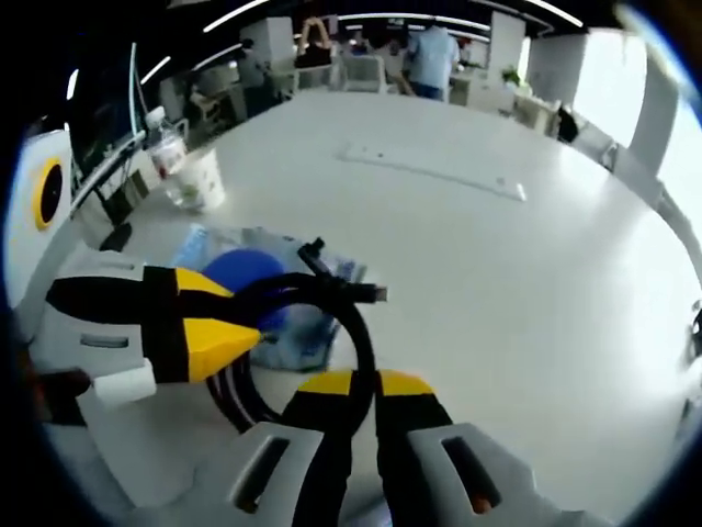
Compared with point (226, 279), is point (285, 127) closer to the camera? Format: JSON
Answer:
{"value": false}
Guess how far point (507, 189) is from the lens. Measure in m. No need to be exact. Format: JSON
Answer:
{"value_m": 0.29}
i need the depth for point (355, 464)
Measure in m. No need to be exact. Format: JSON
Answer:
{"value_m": 0.11}
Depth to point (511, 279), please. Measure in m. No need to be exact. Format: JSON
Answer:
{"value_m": 0.20}
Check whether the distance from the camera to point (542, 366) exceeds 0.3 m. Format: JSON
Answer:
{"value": false}
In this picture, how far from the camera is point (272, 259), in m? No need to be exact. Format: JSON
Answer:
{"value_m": 0.20}
